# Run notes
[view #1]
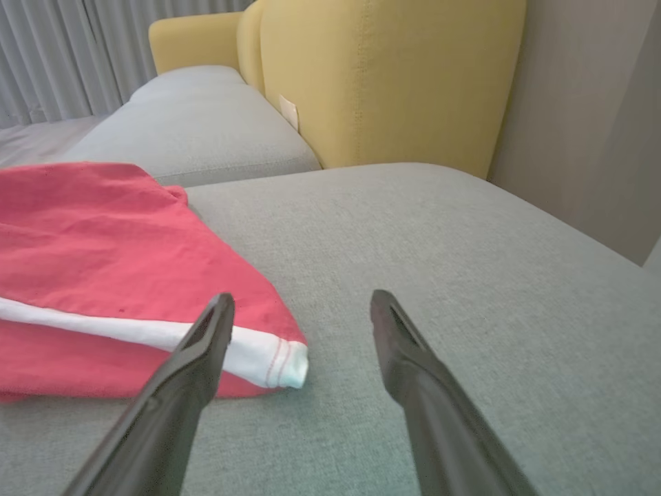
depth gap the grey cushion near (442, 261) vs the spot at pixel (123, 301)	8.7 cm
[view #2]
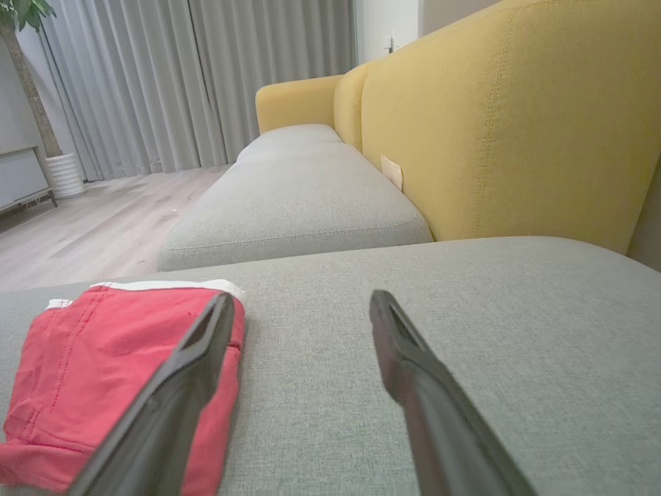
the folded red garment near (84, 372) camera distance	19.7 cm
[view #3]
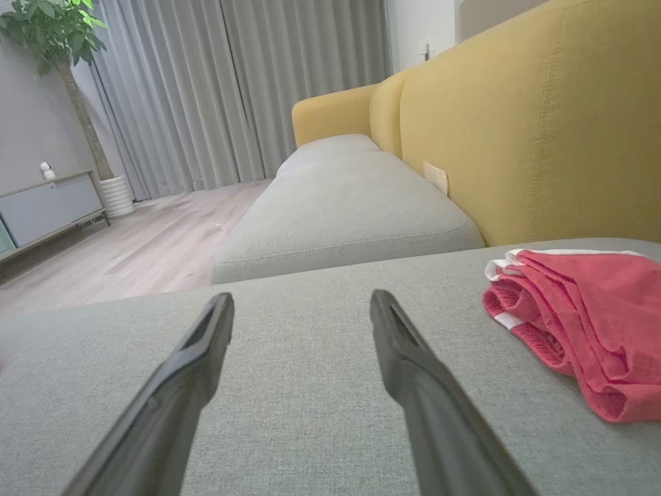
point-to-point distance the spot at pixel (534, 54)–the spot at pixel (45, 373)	74.7 cm
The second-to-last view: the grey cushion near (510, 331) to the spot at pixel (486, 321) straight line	2.0 cm
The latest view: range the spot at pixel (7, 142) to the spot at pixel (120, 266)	168.7 cm
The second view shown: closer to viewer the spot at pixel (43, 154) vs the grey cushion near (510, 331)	the grey cushion near (510, 331)
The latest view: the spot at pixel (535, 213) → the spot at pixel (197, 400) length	62.7 cm
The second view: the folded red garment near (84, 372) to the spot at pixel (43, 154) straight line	378.1 cm
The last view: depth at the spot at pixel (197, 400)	7.1 cm
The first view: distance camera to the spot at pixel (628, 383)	18.8 cm
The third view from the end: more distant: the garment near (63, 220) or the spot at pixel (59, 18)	the spot at pixel (59, 18)
